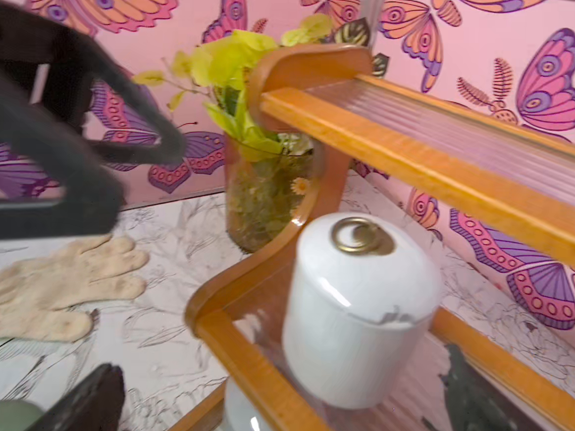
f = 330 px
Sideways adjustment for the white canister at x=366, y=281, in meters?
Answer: It comes to 0.038 meters to the right.
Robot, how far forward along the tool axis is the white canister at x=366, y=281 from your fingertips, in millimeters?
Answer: 57 millimeters along the approach axis.
